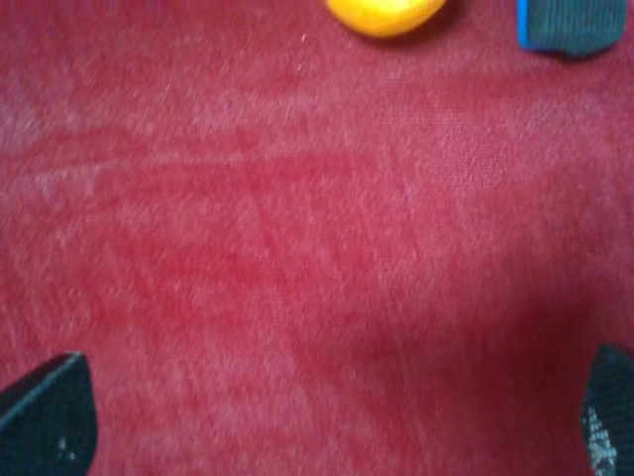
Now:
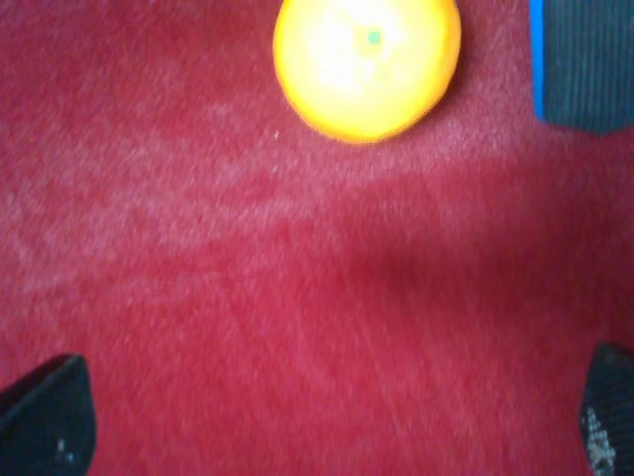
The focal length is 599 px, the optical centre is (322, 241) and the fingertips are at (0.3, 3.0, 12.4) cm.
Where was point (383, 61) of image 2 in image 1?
out of view
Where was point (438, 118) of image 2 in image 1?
[439, 39]
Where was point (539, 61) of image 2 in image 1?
out of view
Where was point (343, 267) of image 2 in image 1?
[351, 159]
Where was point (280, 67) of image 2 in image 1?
out of view
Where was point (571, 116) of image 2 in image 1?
[549, 35]
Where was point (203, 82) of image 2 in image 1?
out of view
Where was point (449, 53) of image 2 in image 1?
out of view
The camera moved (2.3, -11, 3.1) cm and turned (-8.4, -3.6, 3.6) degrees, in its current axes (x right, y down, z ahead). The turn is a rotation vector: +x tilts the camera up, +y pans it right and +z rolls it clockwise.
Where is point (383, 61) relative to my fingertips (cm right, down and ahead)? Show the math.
Match in image 1: out of view, so can't triangulate
Depth ≈ 21.6 cm
Right of the camera = (x − centre x) × depth / focal length = (383 − 322) × 21.6 / 599 = 2.2 cm
Down from the camera = (y − centre y) × depth / focal length = (61 − 241) × 21.6 / 599 = -6.5 cm
Offset = (right, down, depth) − fingertips = (2.2, -6.5, 21.6) − (0.3, 3.0, 12.4) = (1.9, -9.5, 9.2) cm
Would closing now pinch that exact spot? no
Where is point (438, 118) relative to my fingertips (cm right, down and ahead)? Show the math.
Match in image 1: (439, 39)
Lens distortion: small
Corrected for the turn = (439, 39) rotated by (8.4, 3.6, -3.6) degrees = (471, -77)
Shift in y = -77 − 118 = -195 px
Pixels from centre = -77 − 241 = -318 px
Depth = (focal length × move down − pixels from centre × move ahead) / shift = (599 × (-11) − (-318) × 3.1) / (-195) = (-6589 − (-985.8)) / (-195) = -5603.2 / (-195) = 28.7 cm
Right of the camera = (x − centre x) × depth / focal length = (438 − 322) × 28.7 / 599 = 5.6 cm
Down from the camera = (y − centre y) × depth / focal length = (118 − 241) × 28.7 / 599 = -5.9 cm
Offset = (right, down, depth) − fingertips = (5.6, -5.9, 28.7) − (0.3, 3.0, 12.4) = (5.3, -8.9, 16.3) cm
Would closing now pinch that exact spot? no
